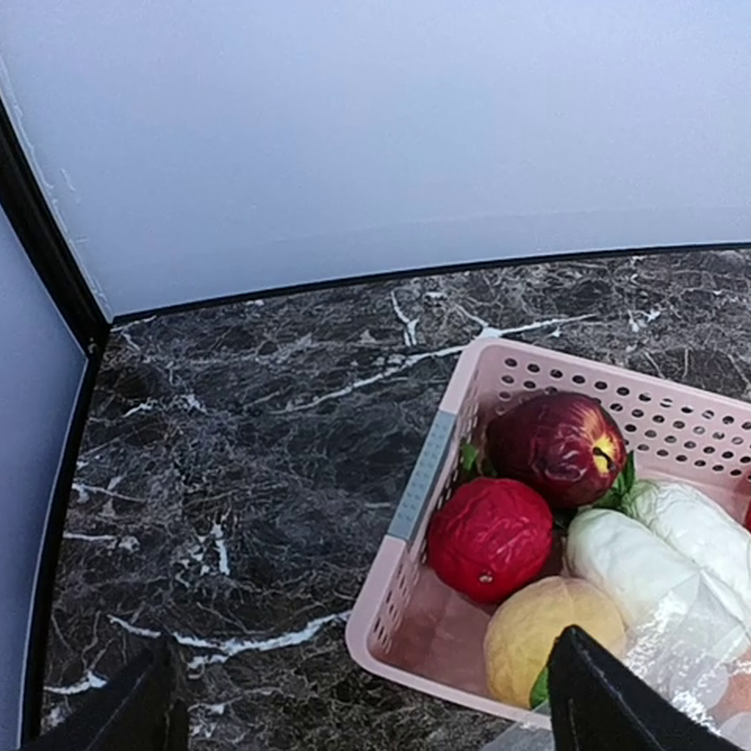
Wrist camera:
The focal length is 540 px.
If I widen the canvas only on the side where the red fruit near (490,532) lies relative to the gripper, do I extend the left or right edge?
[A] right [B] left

[A]

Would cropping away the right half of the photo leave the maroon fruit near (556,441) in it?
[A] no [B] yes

[A]

